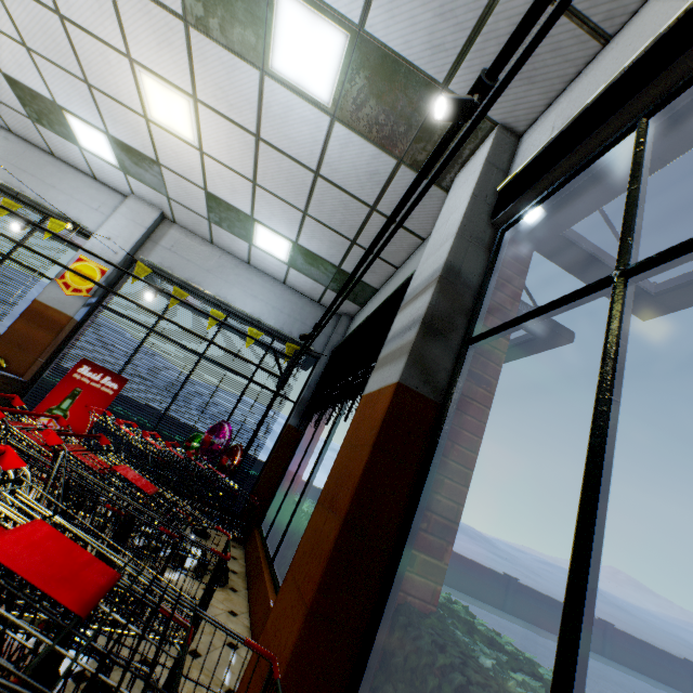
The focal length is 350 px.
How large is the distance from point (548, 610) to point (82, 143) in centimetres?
2431

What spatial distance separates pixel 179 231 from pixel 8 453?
24.8ft

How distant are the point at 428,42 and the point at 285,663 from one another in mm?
4465

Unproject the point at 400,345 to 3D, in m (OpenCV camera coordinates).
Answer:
(0.41, 0.00, 2.62)

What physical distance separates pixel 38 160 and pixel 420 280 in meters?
8.68

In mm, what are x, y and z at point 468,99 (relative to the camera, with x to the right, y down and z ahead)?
(531, -1079, 1512)

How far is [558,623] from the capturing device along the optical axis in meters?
16.7

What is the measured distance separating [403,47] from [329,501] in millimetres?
3812

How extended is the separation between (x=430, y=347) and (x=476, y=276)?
76 cm

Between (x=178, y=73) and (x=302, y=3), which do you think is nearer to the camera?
(x=302, y=3)

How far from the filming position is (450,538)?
2.09 meters

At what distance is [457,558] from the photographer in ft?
52.6

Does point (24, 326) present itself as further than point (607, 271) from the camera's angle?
Yes

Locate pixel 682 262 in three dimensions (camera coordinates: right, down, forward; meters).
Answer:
(1.26, -0.31, 1.30)

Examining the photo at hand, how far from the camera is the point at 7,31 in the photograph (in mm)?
4801

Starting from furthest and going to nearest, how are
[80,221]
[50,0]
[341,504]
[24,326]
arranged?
[80,221] > [24,326] > [50,0] > [341,504]

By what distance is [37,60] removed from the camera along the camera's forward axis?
5.03 metres

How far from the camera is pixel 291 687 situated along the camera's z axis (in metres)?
1.67

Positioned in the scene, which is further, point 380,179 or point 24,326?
point 24,326

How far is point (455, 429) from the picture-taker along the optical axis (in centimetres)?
229

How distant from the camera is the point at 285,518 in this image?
5.31 metres

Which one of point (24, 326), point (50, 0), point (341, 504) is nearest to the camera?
point (341, 504)

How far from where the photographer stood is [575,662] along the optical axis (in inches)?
37.6
